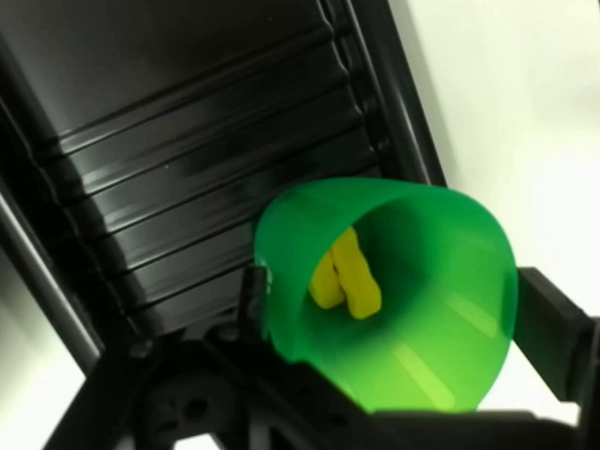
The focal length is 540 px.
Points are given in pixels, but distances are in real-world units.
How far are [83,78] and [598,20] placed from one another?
0.664 ft

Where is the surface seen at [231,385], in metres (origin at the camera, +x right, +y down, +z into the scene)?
(-0.014, 0.032, 0.108)

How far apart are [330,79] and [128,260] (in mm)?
110

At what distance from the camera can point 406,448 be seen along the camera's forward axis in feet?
0.26

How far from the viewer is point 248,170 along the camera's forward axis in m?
0.21

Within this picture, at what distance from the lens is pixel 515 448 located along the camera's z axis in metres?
0.09

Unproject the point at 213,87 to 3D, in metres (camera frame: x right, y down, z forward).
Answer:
(-0.033, -0.052, 0.203)

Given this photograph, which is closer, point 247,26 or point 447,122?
point 247,26

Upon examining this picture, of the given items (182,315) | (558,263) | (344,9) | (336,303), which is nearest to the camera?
(344,9)

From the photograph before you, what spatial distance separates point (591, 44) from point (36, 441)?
295 millimetres

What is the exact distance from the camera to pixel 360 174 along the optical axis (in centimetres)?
22.1

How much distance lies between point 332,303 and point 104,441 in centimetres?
12.8

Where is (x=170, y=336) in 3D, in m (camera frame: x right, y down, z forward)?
(-0.056, 0.048, 0.230)

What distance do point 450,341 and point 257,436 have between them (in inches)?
3.62

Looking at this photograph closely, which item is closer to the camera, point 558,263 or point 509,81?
point 509,81

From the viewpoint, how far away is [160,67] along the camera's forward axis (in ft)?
0.65

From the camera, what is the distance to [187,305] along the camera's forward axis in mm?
229

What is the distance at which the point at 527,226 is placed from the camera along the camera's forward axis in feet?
0.80

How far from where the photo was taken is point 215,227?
221mm

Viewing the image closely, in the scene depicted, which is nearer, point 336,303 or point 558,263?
point 336,303

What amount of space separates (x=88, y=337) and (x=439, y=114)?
0.538 ft

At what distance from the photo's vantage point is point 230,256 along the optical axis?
225 millimetres

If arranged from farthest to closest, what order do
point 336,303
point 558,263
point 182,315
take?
point 558,263, point 182,315, point 336,303
